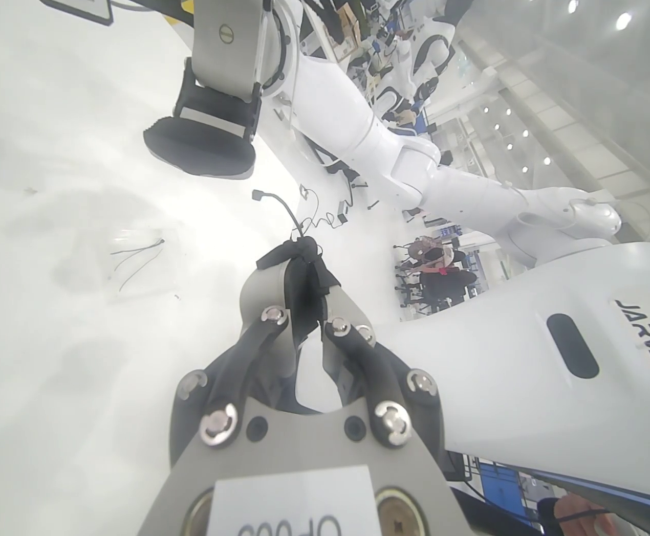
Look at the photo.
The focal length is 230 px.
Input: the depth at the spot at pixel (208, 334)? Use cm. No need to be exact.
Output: It's 40 cm away.
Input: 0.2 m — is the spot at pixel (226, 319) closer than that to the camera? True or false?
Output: false
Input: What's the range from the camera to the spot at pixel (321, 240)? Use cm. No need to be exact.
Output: Its depth is about 220 cm.
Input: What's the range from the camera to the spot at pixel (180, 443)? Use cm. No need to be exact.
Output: Around 6 cm.
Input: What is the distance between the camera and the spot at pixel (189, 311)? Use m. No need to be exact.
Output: I'd estimate 0.38 m.
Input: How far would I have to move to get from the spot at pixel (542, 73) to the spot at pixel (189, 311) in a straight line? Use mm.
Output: It's about 7421 mm.
